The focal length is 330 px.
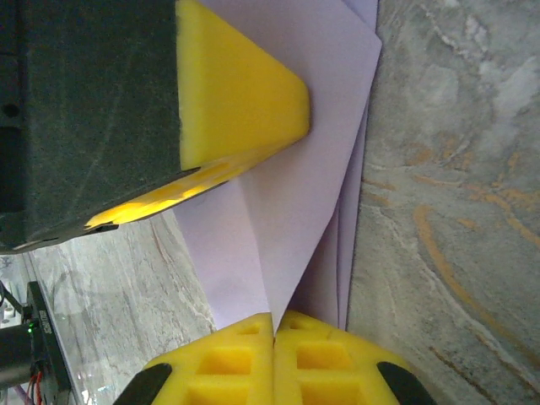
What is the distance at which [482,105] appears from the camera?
2.42 inches

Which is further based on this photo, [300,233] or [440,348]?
[300,233]

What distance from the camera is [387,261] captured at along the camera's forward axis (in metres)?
0.08

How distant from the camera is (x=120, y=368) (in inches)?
8.03

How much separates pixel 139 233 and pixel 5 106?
119 millimetres

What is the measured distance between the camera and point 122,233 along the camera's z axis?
0.655 feet

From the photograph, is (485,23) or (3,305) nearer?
(485,23)

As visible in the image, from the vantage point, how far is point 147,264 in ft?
0.57

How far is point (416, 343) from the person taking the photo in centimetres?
7.1

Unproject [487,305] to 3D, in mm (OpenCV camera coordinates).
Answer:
(40, 19, 61)

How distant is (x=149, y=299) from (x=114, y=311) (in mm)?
59

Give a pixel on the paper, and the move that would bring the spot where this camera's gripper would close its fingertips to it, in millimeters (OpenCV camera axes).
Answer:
(295, 193), offset (6, -38, 1)

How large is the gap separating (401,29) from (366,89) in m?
0.01

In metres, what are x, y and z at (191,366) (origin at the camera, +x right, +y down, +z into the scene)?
(-0.015, 0.032, 0.064)

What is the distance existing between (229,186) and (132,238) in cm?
10.0

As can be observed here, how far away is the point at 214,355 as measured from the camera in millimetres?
71

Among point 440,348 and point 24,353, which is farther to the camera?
point 24,353

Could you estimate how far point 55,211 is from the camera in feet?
0.21
